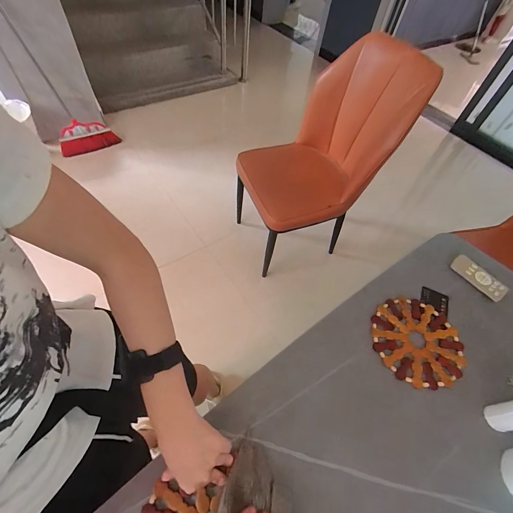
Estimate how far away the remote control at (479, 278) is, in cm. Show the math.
Edge pixels: (454, 259), (504, 297)
Physical size across the line of sight ≈ 12.8 cm
Size in the image = √((504 − 454)² + (297 − 259)²) = 63 px
Focal length ≈ 280 px
Distance = focal length × physical size / size in the image = 280 × 12.8 / 63 = 56.9 cm
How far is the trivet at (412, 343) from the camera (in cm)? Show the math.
Edge pixels: (372, 345), (463, 345)
Physical size across the line of sight ≈ 16.2 cm
Size in the image = 463 − 372 = 91 px
Distance = focal length × physical size / size in the image = 280 × 16.2 / 91 = 49.8 cm
